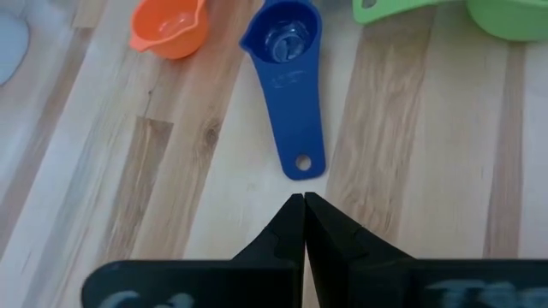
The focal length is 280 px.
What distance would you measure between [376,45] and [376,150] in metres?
0.075

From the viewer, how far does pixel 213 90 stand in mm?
223

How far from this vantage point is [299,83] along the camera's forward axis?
0.180 metres

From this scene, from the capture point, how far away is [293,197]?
0.101 metres

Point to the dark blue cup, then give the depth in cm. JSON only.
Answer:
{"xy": [284, 69], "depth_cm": 18.4}

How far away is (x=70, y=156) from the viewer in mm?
252

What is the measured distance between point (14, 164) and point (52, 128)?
5.3 cm

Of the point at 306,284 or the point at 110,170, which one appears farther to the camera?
the point at 110,170

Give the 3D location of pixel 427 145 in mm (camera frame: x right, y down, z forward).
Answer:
(92, -7, 168)

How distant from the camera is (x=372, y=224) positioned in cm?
16.6

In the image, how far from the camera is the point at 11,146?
27.8cm

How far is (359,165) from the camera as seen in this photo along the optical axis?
177 mm

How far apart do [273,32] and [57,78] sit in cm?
23.7

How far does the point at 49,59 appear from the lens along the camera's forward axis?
294mm

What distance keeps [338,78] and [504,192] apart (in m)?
0.119

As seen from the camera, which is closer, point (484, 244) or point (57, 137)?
point (484, 244)

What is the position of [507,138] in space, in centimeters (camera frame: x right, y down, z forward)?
(13.2, -1.1, 15.7)

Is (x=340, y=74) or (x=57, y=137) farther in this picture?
(x=57, y=137)
